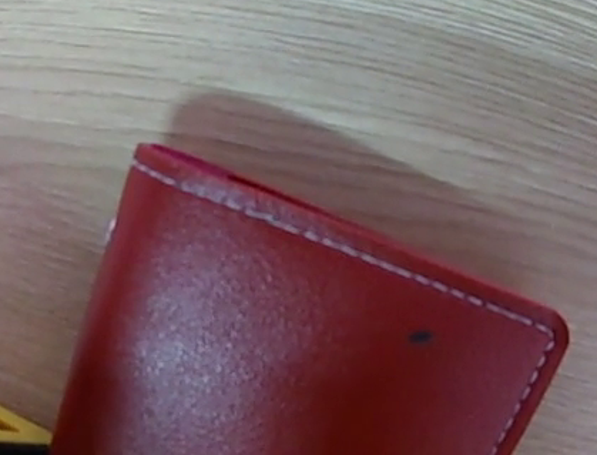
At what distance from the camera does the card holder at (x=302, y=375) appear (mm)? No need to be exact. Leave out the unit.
92
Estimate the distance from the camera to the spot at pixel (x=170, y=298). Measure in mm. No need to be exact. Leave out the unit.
95
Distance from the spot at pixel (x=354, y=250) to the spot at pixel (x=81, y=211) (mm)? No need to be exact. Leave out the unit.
56
